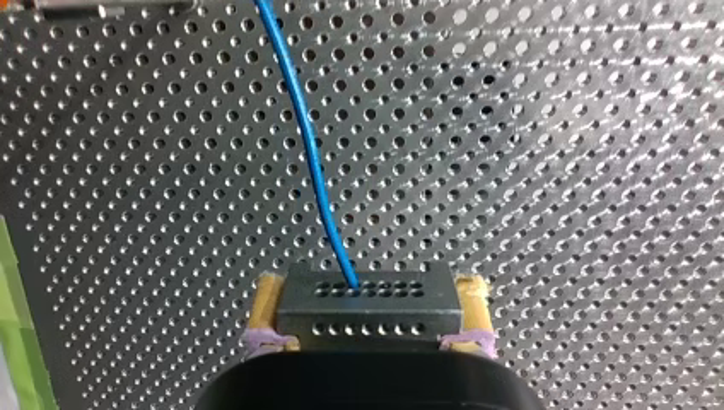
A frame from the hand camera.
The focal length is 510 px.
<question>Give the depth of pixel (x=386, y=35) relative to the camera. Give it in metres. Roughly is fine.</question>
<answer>0.34 metres</answer>
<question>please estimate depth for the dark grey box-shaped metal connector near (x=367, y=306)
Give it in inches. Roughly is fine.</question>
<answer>4 inches</answer>
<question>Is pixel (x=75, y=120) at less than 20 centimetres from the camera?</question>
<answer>No</answer>
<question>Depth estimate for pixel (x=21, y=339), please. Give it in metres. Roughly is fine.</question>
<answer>0.49 metres</answer>
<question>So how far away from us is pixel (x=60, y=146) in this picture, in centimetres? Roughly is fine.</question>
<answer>40 centimetres</answer>
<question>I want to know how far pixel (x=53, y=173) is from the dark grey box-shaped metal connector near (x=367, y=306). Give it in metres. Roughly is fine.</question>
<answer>0.39 metres</answer>
